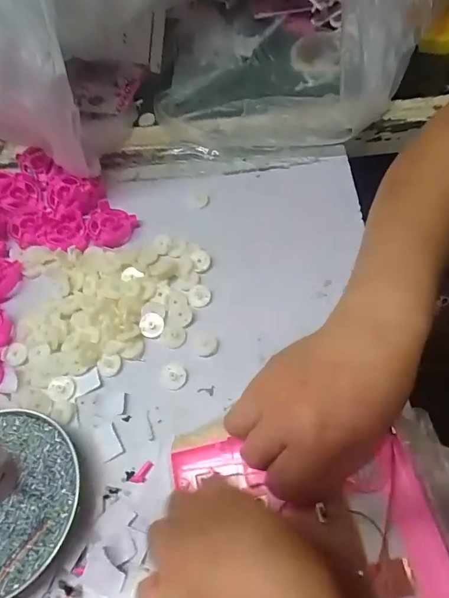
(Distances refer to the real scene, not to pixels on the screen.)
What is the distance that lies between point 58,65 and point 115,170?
16.9 centimetres

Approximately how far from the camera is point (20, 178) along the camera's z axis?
504 millimetres

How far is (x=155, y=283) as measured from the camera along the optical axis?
0.423m

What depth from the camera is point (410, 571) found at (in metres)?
0.263

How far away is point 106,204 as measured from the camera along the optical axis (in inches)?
18.77

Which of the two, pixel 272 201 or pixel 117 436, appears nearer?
pixel 117 436

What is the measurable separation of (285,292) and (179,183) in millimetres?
196

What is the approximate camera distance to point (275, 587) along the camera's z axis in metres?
0.186

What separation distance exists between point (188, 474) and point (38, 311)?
0.232 m

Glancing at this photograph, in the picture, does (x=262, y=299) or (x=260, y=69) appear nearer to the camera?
(x=262, y=299)

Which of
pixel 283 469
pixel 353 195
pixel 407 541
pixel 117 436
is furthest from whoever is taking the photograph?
pixel 353 195

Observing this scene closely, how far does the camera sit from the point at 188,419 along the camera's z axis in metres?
0.360

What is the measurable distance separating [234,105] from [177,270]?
0.233 m

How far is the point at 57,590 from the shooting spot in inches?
11.97

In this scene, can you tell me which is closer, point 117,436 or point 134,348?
point 117,436

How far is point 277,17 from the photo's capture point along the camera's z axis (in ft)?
2.076

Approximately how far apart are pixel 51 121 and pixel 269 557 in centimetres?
40.1

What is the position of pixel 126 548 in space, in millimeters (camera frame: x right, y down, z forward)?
(-73, 186, 311)

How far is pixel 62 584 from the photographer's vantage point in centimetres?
30.5

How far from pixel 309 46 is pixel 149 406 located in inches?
22.31

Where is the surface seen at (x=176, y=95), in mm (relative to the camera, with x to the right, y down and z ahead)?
(-64, -273, 561)

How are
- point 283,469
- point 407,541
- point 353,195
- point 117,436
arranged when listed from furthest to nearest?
point 353,195
point 117,436
point 407,541
point 283,469

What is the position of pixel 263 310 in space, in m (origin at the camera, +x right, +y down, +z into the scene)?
(0.038, 0.011, 0.409)
